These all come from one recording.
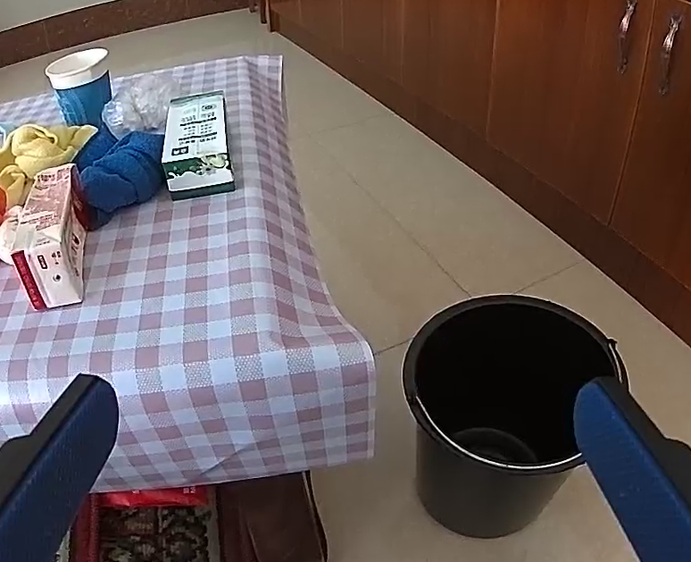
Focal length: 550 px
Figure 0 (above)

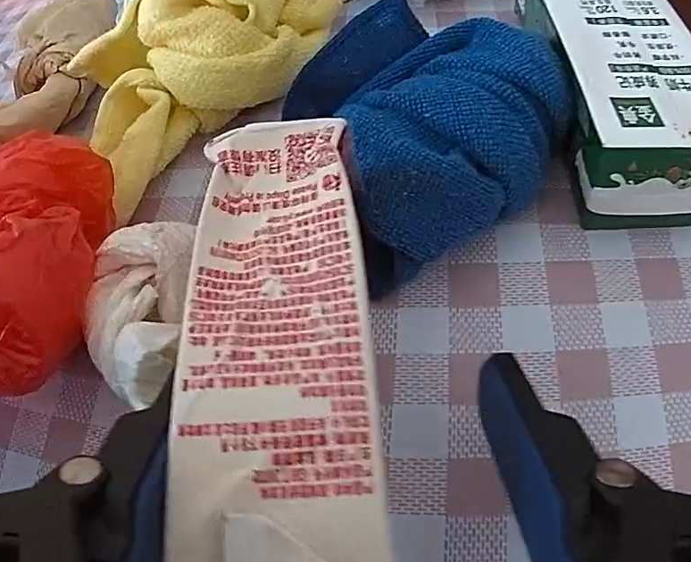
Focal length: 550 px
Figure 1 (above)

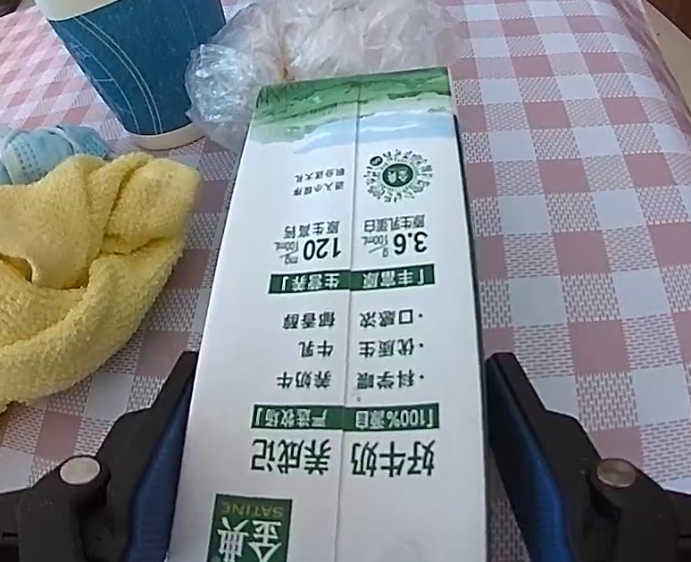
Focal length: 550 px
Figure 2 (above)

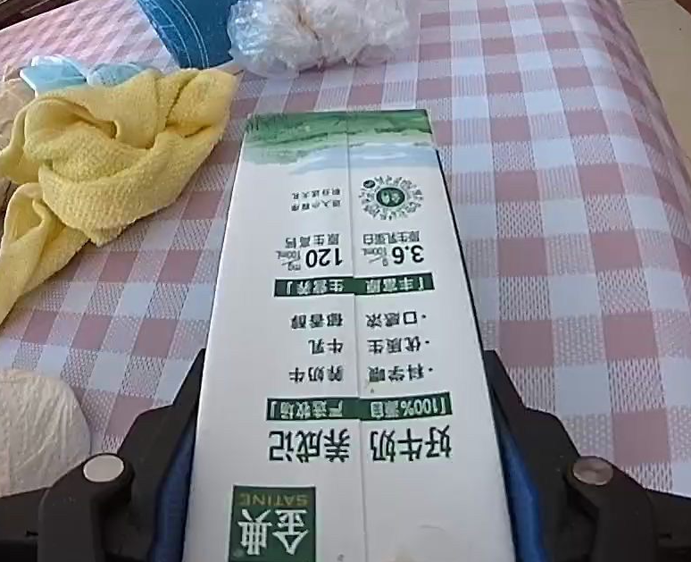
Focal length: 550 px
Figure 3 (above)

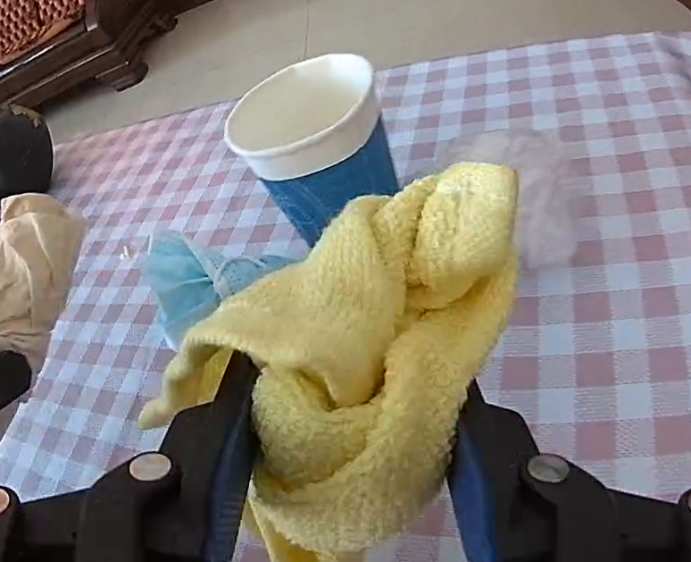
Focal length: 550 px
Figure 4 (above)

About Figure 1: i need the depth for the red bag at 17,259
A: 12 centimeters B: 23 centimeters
A

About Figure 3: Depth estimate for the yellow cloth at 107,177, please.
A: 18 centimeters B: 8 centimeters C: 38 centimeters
A

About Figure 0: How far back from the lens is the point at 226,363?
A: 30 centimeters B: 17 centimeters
A

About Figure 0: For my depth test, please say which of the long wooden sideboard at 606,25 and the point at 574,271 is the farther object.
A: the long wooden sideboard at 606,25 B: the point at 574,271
B

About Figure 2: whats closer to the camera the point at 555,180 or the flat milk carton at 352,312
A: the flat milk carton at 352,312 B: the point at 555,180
A

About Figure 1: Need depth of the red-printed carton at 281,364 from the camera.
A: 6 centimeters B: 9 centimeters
B

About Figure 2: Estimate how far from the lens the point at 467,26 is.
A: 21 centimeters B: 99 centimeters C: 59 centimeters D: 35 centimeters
A

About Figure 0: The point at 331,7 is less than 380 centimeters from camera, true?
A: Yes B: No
A

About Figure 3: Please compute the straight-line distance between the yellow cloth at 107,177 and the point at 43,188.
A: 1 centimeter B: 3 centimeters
B

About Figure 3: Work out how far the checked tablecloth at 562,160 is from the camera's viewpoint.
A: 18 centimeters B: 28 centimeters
A

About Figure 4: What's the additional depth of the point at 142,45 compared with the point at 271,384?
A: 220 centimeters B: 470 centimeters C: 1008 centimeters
A

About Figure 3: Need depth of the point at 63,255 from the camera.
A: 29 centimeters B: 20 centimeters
B

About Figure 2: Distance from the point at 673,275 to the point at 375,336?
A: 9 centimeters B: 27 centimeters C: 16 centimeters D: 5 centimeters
A

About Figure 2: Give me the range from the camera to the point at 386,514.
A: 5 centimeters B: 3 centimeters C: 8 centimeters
C

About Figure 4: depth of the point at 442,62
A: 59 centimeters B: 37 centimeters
B

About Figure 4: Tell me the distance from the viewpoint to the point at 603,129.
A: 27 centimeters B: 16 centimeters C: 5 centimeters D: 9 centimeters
A

